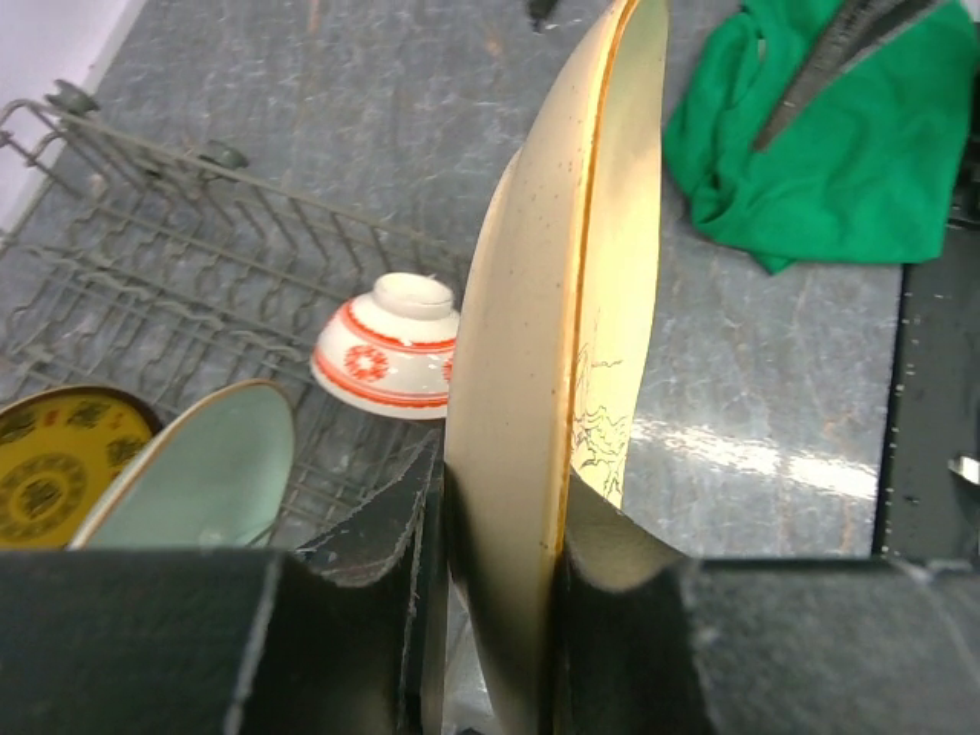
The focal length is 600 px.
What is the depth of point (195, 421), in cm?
27.8
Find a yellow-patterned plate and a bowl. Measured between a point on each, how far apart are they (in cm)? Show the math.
Yellow-patterned plate: at (69, 437), depth ≈ 36.1 cm
Bowl: at (383, 356), depth ≈ 34.7 cm
Gap across the image ≈ 20.1 cm
Depth gap = 36.1 − 34.7 = 1.4 cm
Total distance = √(gap across the image² + depth gap²) = √(20.1² + 1.4²) = 20.1 cm
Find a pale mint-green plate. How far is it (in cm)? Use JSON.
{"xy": [205, 486], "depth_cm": 33.2}
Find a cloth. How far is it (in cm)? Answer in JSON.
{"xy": [852, 184], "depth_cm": 46.3}
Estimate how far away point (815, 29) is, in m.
0.482
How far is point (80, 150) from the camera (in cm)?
48.5
